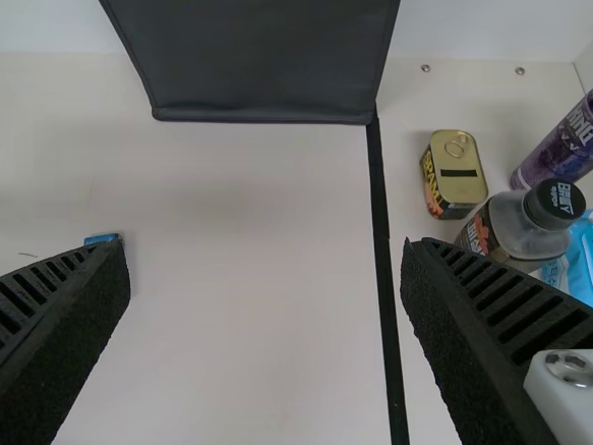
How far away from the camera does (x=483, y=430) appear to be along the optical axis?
6.7 centimetres

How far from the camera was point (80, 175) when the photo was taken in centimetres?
50.4

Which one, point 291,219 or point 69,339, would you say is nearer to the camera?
point 69,339

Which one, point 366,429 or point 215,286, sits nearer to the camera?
point 366,429

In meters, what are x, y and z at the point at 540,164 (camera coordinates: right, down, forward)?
(0.281, -0.067, 0.459)

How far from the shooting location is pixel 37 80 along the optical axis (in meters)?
0.569

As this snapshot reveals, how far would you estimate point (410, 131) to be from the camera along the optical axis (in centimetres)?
54.1

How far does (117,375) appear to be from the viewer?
405mm

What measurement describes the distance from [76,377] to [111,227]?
16.92 inches

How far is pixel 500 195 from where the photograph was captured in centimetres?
36.7

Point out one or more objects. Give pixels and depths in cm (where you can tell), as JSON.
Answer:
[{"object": "box", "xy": [102, 238]}, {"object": "purple can", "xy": [572, 140], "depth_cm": 41.1}, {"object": "dark-capped bottle", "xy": [527, 230], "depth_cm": 34.3}, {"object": "canned-meat tin", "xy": [455, 174], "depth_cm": 46.7}]

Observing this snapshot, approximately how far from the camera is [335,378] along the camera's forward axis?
1.340ft

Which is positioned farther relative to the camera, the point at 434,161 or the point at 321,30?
the point at 434,161

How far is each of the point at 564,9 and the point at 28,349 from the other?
0.684m

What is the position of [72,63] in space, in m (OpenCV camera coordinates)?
(-0.331, -0.235, 0.584)

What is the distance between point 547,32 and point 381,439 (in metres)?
0.576

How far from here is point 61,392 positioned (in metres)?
0.077

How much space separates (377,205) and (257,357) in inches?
8.99
